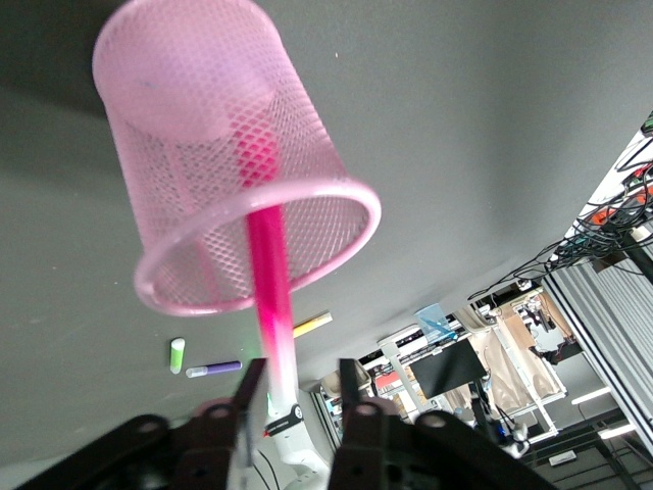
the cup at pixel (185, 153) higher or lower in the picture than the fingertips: higher
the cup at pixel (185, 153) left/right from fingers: left: 3.1cm
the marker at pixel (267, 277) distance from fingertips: 6.2cm
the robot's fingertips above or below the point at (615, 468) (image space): above
